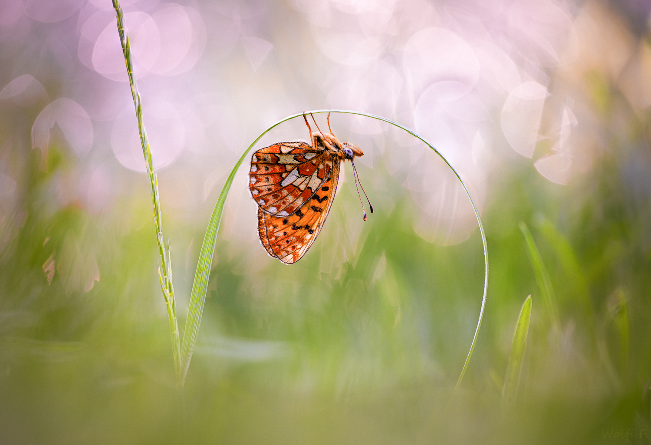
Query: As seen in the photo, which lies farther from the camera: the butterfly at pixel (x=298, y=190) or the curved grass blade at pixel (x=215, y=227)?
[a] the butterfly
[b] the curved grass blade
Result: a
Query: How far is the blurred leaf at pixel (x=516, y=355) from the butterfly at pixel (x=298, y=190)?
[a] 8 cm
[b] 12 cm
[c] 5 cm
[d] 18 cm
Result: c
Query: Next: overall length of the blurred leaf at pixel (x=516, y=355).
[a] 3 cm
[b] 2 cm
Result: b
